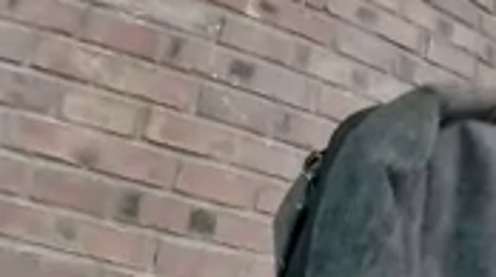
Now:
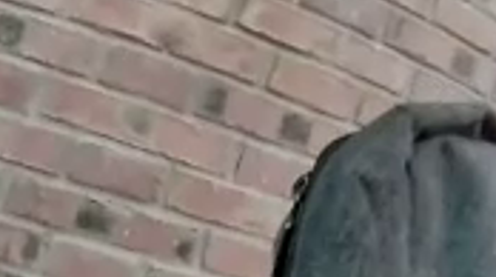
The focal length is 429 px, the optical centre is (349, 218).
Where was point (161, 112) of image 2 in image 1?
[85, 220]
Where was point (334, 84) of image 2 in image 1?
[232, 179]
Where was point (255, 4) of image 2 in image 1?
[157, 118]
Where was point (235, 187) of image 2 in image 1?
out of view
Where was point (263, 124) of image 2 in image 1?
[174, 221]
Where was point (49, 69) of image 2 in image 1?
out of view
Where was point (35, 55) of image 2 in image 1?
out of view
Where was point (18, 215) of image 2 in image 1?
out of view
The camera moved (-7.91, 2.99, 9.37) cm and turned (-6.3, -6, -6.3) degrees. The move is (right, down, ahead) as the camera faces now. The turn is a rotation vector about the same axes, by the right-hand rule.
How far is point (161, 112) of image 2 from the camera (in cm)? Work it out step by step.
Match in image 1: (85, 220)
Lens distortion: too large to triangulate
Depth ≈ 47.5 cm
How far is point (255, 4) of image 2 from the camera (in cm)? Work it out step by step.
Match in image 1: (157, 118)
Lens distortion: too large to triangulate
Depth ≈ 49.1 cm
